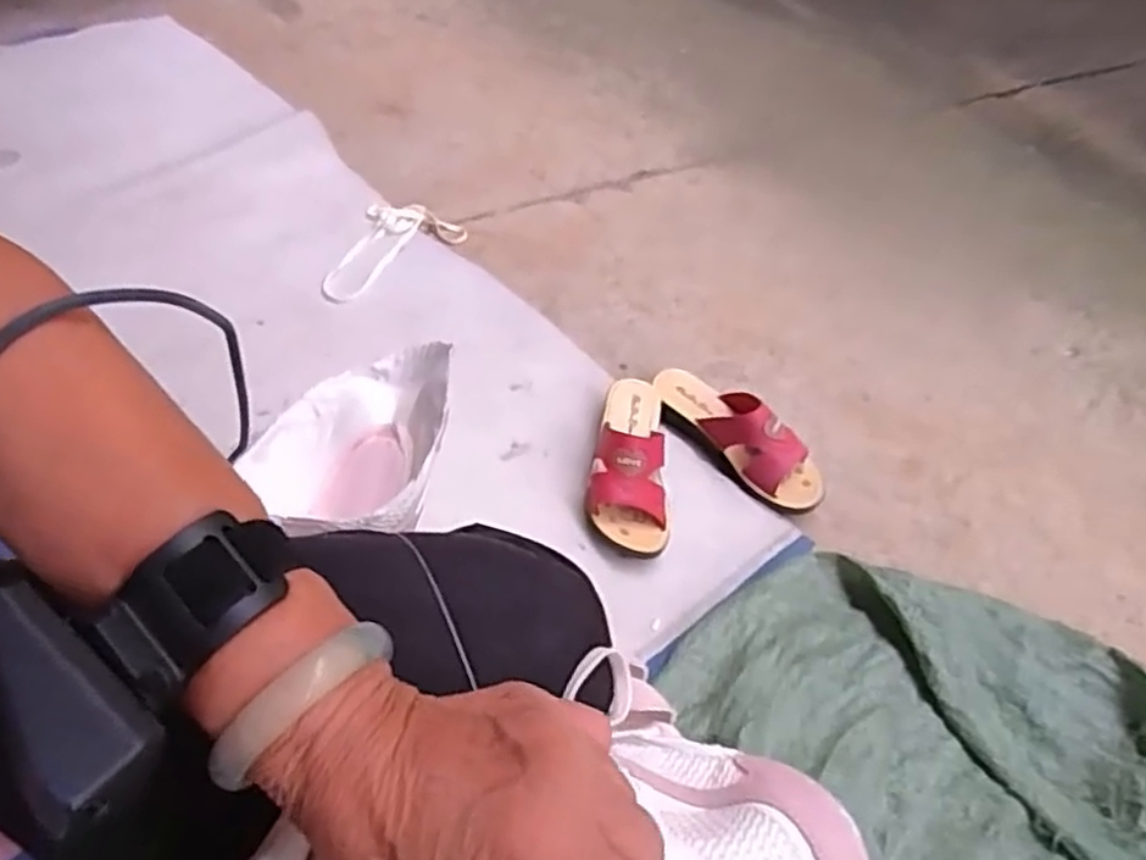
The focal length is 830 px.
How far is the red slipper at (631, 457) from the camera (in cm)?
92.9
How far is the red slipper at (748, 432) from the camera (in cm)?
96.9
